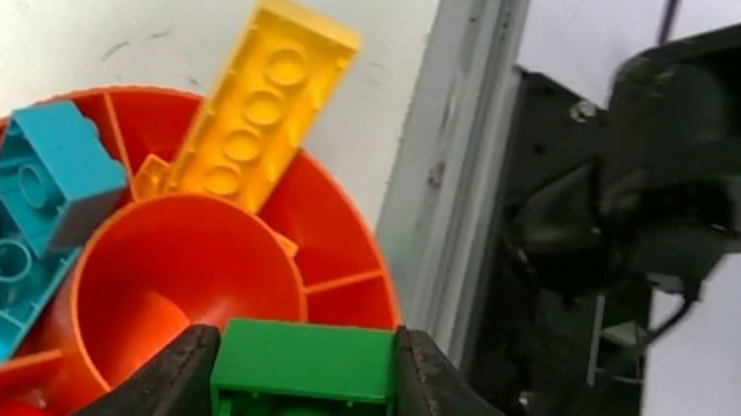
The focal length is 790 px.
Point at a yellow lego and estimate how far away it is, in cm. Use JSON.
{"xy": [295, 53], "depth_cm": 22.4}
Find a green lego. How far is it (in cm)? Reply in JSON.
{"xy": [303, 393], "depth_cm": 13.1}
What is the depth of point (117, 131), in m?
0.23
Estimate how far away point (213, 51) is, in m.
0.36
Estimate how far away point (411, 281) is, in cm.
39.3
